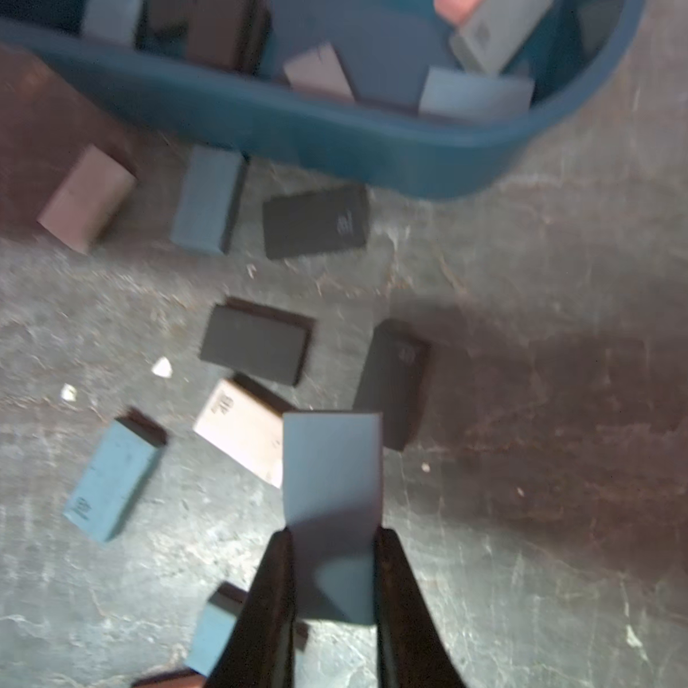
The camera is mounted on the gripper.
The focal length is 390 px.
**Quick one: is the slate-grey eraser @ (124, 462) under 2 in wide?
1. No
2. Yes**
2

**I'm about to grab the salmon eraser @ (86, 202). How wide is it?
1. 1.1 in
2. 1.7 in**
1

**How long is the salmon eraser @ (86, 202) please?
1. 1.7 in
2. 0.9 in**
1

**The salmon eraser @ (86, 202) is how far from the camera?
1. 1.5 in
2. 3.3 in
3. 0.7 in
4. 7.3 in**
4

